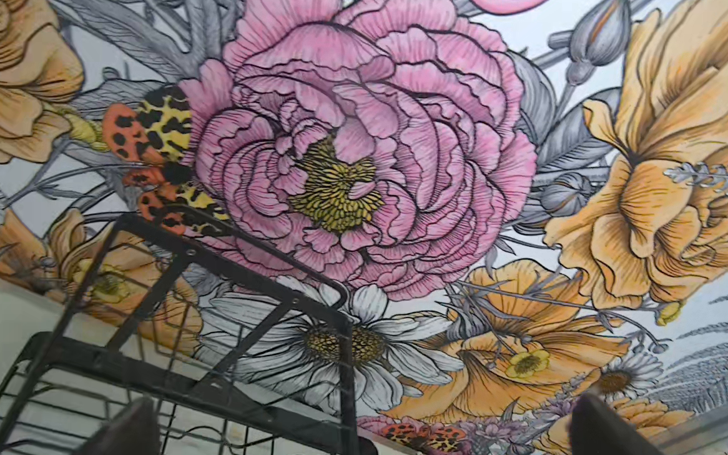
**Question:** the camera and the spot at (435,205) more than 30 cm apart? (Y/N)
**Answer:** Y

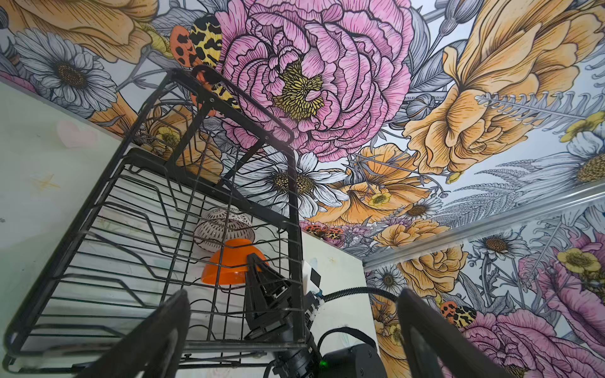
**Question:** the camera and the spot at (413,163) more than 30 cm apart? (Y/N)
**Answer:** Y

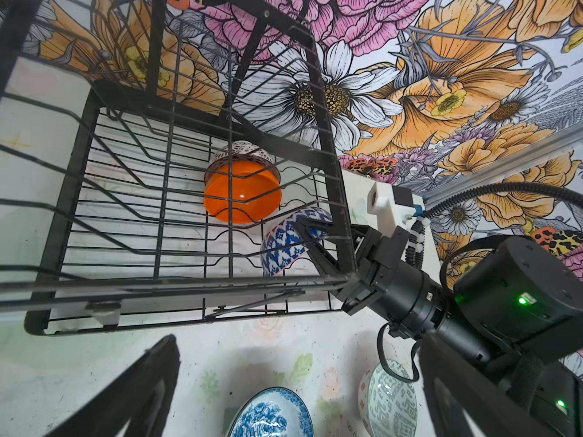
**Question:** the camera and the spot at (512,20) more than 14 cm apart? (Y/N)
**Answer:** Y

